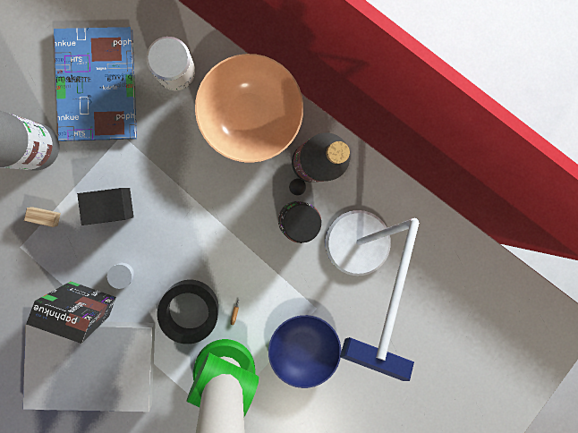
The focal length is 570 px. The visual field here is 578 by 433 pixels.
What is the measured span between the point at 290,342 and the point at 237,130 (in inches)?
16.27

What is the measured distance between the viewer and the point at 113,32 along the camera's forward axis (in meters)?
1.017

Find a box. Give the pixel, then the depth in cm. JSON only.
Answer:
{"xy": [90, 369], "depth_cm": 102.5}

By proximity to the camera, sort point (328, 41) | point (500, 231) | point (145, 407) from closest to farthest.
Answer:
point (145, 407), point (328, 41), point (500, 231)

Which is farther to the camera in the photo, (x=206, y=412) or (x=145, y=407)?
(x=145, y=407)

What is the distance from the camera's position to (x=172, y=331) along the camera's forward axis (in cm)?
102.5

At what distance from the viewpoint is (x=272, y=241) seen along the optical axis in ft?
3.545

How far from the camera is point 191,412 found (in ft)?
3.556

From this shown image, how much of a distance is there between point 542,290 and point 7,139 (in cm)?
99.0

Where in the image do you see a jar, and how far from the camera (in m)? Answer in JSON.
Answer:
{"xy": [300, 222], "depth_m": 0.988}

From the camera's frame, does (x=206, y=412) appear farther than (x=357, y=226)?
No

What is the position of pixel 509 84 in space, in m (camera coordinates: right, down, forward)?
(0.710, -0.425, 1.845)

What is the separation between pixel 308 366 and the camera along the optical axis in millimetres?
1092

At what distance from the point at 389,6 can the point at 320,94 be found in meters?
0.475

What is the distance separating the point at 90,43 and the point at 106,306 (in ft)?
1.557

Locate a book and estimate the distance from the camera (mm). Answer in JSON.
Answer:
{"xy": [95, 83], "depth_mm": 1019}

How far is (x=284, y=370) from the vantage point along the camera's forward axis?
3.525 feet

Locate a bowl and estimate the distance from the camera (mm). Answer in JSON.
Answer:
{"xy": [249, 107], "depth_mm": 1060}

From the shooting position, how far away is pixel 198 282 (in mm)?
1057

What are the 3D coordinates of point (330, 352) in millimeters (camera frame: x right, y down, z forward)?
(78, 256, 1084)

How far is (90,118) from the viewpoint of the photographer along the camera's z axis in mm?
1022
